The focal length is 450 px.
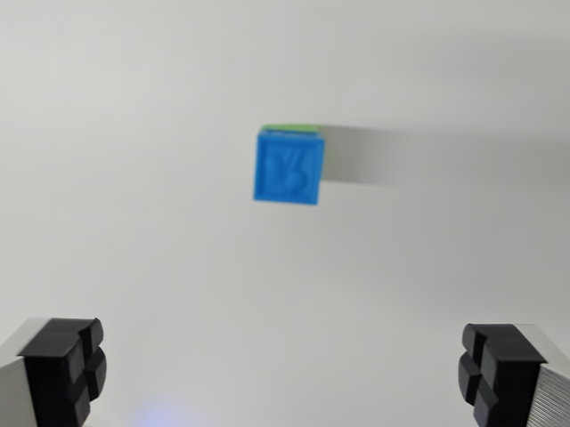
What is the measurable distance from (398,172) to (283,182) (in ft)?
0.50

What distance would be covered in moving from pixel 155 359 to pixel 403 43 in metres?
0.43

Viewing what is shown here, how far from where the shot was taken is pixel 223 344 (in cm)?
51.8

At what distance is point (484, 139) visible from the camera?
0.45 metres

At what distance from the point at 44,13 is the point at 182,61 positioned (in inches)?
5.21

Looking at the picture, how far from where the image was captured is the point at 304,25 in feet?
1.39

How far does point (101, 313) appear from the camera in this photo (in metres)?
0.51

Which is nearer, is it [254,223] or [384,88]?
[384,88]

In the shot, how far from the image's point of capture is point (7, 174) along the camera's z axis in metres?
0.47

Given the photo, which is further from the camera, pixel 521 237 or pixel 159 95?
pixel 521 237

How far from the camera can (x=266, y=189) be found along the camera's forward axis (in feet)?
1.20

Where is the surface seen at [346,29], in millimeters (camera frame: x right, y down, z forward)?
(51, -174, 425)

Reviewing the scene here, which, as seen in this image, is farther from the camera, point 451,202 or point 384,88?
point 451,202

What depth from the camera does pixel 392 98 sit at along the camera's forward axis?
1.448 feet

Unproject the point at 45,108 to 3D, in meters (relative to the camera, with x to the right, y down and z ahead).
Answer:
(-0.242, -0.105, 0.447)

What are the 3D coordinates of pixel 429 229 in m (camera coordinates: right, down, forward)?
(0.145, 0.015, 0.478)

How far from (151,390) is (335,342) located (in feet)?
0.74

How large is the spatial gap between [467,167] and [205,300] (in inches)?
12.30

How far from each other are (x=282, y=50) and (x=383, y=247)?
226 millimetres

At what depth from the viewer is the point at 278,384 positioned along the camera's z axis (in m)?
0.53

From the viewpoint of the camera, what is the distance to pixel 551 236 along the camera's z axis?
0.48 metres
